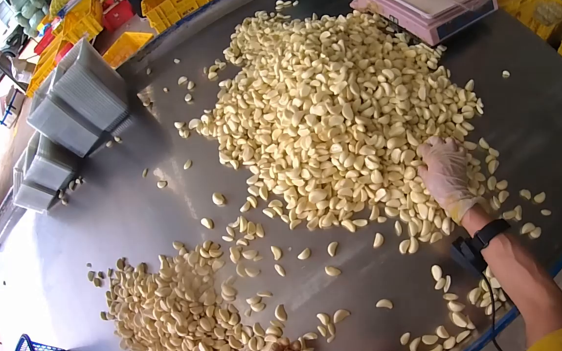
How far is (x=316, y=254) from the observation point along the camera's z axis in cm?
54.4

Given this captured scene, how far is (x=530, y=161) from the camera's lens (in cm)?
50.9

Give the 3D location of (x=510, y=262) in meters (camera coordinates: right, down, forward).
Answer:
(0.305, 0.113, 0.305)

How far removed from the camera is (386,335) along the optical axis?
1.441 feet

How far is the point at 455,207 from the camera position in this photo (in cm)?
39.9

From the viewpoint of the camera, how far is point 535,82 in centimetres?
55.5

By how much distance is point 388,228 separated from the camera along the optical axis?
524mm

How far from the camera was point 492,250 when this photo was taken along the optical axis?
339 mm

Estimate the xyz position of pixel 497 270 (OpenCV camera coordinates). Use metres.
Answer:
(0.302, 0.131, 0.327)

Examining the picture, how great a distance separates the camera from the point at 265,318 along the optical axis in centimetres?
51.2

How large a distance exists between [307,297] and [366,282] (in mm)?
110

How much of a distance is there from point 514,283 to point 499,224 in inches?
3.88

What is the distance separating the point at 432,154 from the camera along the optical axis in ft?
1.518

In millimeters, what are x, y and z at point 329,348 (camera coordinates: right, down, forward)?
(76, 304, 462)
